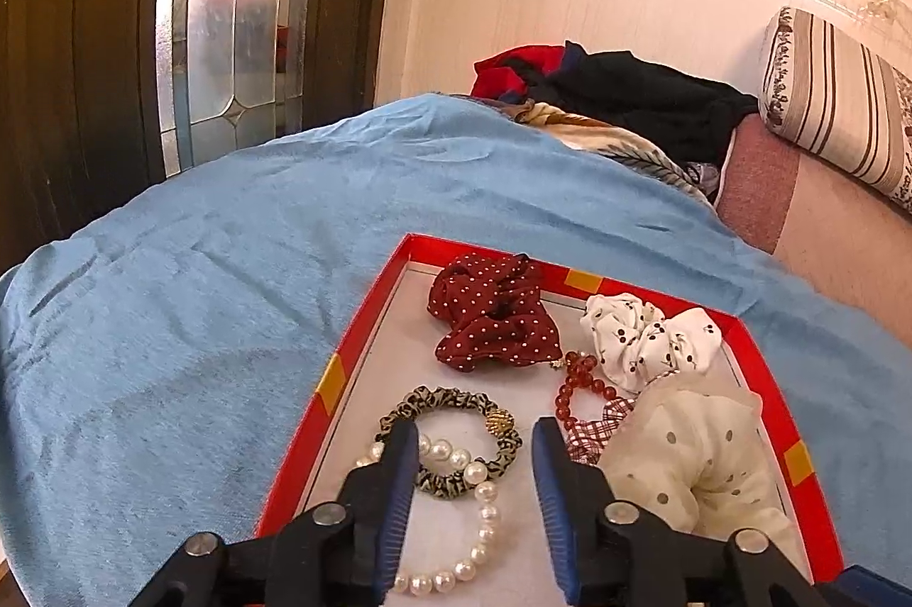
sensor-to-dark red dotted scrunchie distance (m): 0.237
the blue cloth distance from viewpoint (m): 0.198
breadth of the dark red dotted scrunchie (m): 0.059
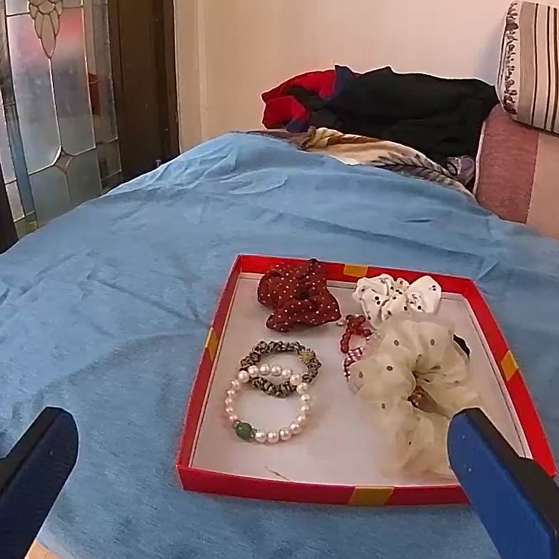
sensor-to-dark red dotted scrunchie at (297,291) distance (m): 0.408
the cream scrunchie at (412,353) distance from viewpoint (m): 0.303
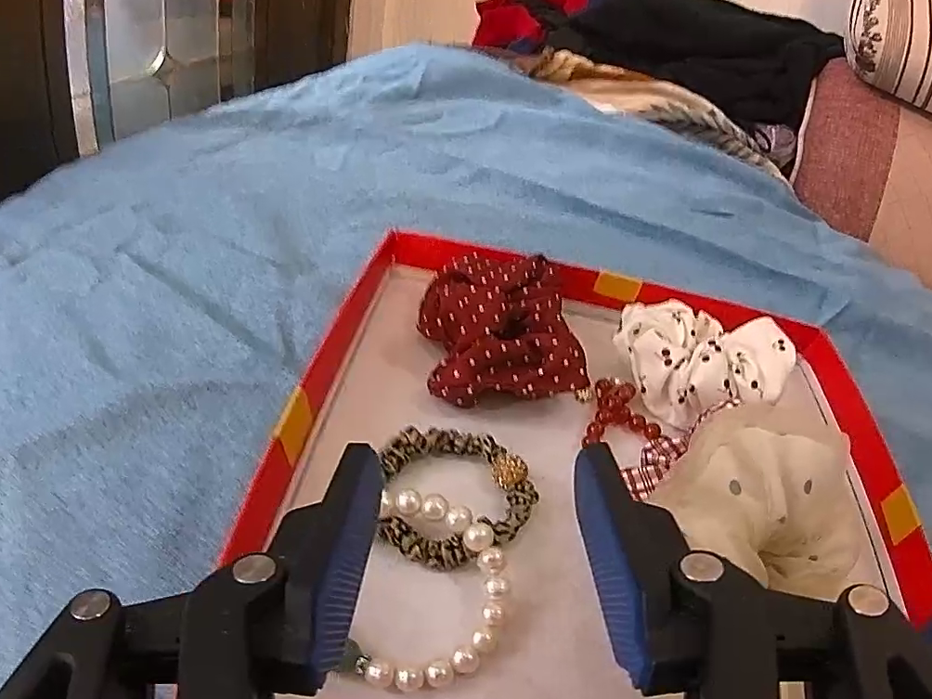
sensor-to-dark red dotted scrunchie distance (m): 0.248
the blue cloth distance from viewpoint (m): 0.205
